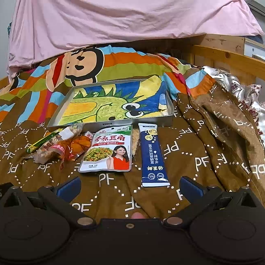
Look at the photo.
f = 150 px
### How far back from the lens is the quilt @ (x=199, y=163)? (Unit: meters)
0.249

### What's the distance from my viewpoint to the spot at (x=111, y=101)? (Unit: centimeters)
51.9

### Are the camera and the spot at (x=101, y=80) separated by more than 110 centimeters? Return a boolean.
false

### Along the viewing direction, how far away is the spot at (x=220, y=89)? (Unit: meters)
0.379

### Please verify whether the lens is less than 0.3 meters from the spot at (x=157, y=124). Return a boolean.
false

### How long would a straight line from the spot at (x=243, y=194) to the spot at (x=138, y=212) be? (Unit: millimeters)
166

